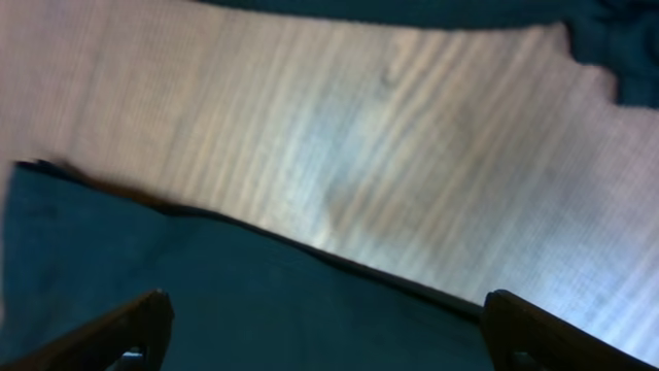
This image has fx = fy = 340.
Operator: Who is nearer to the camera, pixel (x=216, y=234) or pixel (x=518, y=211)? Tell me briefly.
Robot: Pixel (x=518, y=211) is closer to the camera.
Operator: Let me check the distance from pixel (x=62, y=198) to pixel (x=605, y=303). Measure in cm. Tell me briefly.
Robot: The distance is about 35.4 cm.
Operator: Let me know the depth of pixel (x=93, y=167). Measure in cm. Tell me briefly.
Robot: The depth is 25.6 cm.
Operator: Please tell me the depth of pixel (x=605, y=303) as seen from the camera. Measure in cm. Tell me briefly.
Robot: Pixel (x=605, y=303) sits about 18.3 cm away.
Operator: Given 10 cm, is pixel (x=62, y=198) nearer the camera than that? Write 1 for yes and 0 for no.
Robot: 0
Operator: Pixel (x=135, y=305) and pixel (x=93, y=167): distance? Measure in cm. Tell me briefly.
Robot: Around 22.7 cm.
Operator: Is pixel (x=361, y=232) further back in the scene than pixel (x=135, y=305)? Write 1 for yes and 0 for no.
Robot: 1
